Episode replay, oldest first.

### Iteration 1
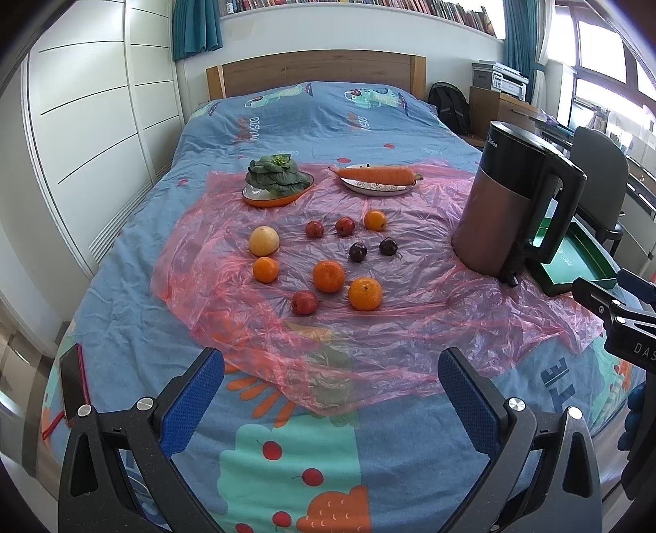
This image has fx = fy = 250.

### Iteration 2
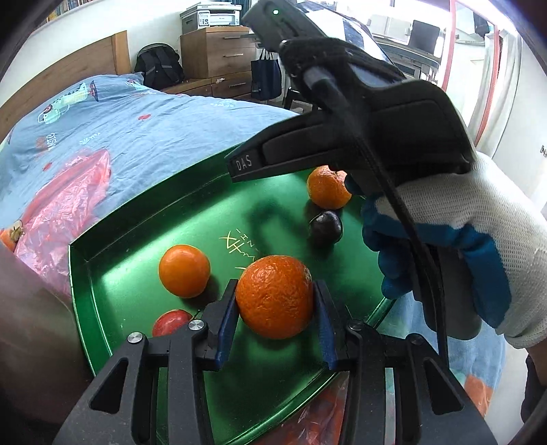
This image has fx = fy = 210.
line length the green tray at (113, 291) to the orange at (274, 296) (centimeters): 16.0
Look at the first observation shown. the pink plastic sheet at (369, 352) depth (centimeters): 27.7
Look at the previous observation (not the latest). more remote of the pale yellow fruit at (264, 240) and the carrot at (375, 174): carrot
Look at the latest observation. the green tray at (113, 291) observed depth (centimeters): 14.4
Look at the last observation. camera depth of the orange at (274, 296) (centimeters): 8.9
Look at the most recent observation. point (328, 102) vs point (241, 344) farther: point (241, 344)
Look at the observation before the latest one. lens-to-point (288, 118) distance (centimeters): 100.6
